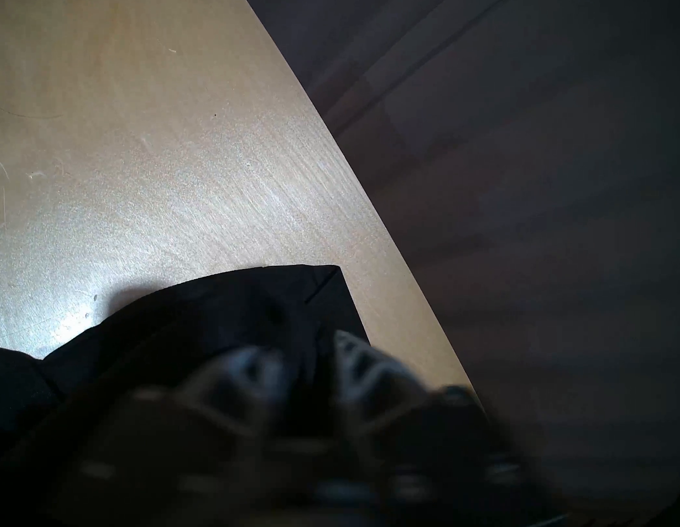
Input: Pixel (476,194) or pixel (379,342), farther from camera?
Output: Pixel (476,194)
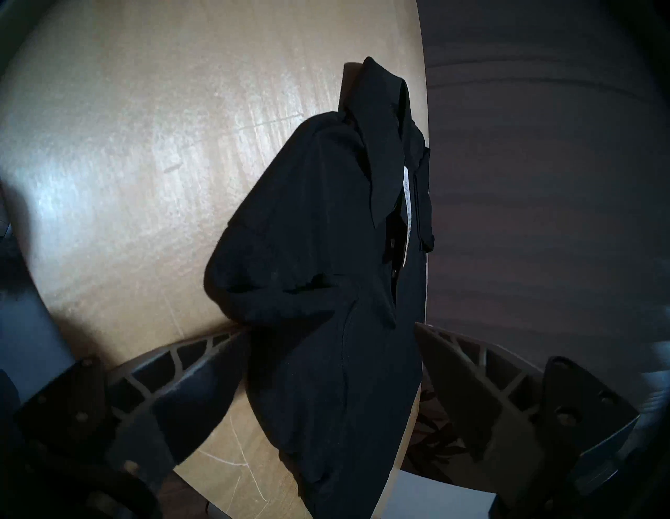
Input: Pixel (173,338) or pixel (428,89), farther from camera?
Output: Pixel (428,89)
